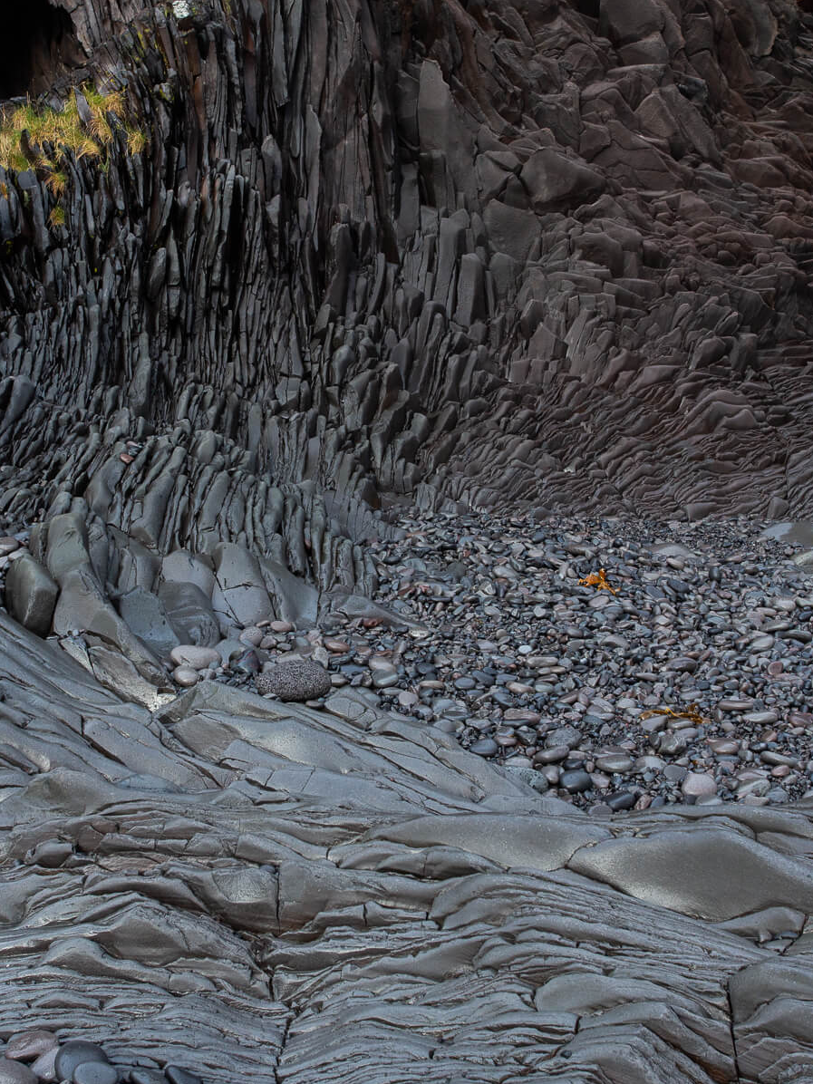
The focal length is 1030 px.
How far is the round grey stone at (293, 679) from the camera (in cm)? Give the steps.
Endpoints: (255, 679), (330, 679)
True span ≈ 40.1 cm
Span in pixels = 330 − 255 = 75 px
Distance from the camera = focal length × true span ÷ span in pixels = 1030 × 40.1 ÷ 75 = 550.7 cm
